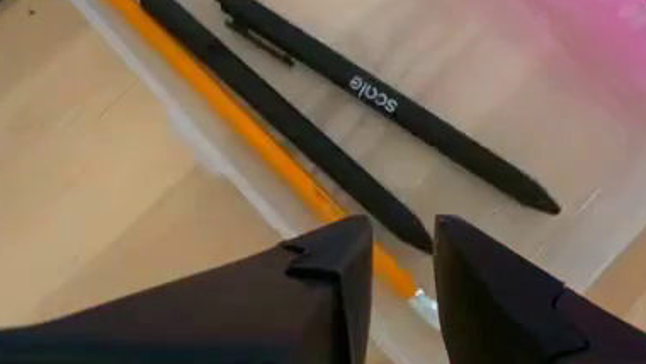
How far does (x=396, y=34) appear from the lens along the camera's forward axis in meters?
0.201

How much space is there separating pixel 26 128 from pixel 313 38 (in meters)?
0.107

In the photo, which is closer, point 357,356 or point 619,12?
point 357,356

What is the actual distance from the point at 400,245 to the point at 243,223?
0.177 feet

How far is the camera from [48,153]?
0.194 metres

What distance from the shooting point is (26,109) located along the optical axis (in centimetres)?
19.6

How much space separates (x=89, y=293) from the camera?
0.186 metres

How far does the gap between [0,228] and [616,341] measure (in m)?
0.191

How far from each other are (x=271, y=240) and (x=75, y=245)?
66 millimetres

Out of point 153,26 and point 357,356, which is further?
point 153,26

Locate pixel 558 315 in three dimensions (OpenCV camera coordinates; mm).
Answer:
(28, 16, 67)

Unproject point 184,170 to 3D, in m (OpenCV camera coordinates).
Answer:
(-0.048, -0.004, 0.194)

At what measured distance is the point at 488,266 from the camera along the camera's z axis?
81 millimetres

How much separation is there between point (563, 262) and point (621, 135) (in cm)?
5.2

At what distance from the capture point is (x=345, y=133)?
0.639ft

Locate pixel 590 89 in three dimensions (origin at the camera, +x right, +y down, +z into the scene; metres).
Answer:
(0.099, -0.034, 0.199)

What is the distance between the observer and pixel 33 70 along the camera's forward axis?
0.199m

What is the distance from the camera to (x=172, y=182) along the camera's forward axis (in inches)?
7.60

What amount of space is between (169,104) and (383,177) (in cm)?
8.1

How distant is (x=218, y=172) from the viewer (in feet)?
0.635

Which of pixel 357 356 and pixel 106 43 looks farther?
pixel 106 43
